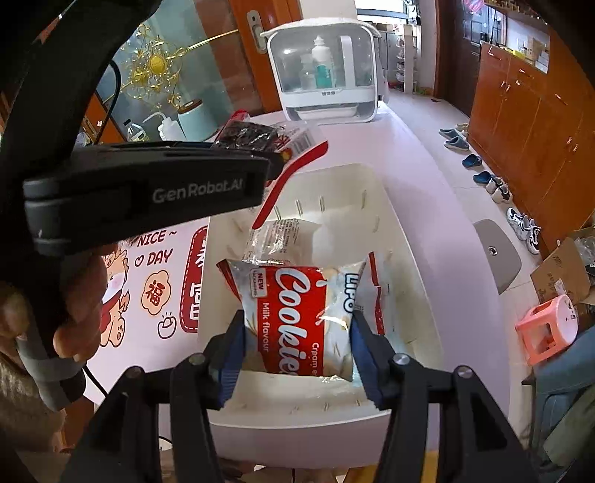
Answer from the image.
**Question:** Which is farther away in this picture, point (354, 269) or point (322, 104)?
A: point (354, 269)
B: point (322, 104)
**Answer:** B: point (322, 104)

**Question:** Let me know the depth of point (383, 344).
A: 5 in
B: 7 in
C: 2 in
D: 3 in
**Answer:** D: 3 in

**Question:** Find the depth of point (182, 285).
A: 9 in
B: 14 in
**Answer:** B: 14 in

